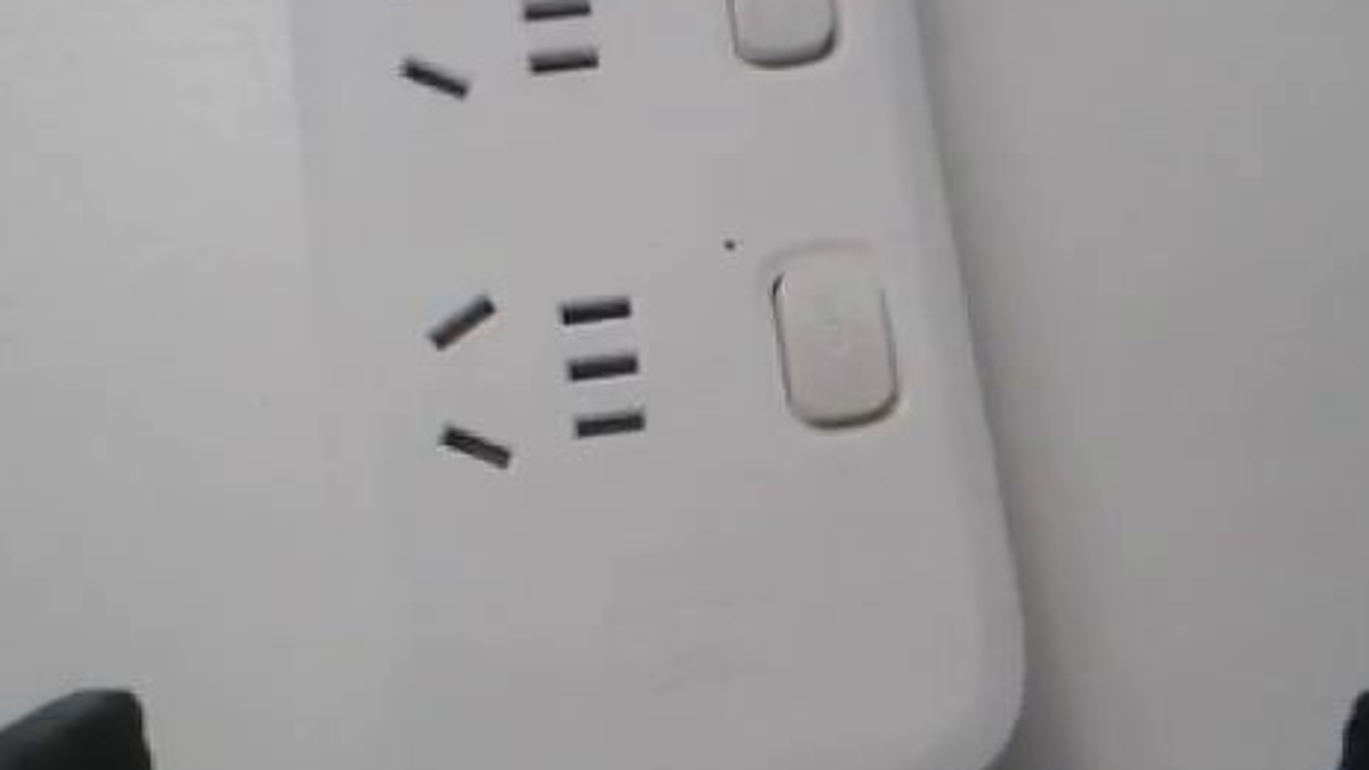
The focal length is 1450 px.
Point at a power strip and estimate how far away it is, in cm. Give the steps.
Pixel: (656, 385)
Opposite edges: (330, 358), (955, 271)
Apparent size = √((955 - 330)² + (358 - 271)²) = 631 px
True size ≈ 7.0 cm
Depth = focal length · true size / apparent size = 1450 · 7.0 / 631 = 16.1 cm
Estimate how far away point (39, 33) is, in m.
0.190
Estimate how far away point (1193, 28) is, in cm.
19.9
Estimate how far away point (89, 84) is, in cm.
18.9
